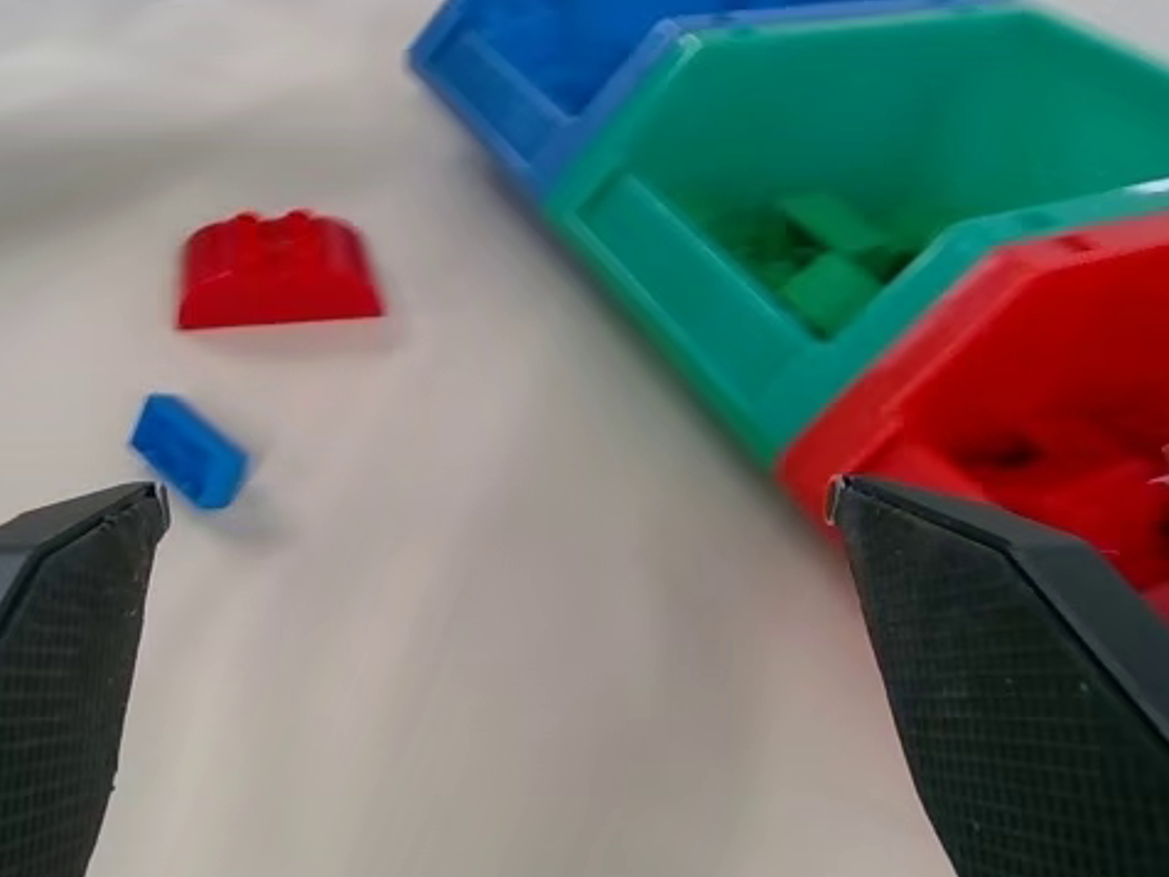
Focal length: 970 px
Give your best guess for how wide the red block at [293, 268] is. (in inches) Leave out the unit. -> 1.3
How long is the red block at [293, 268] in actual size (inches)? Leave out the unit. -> 2.2
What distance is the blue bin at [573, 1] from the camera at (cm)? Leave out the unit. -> 37.6
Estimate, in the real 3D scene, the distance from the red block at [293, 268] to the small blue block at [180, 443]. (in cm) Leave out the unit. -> 7.5
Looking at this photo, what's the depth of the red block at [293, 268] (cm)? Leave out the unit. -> 28.8
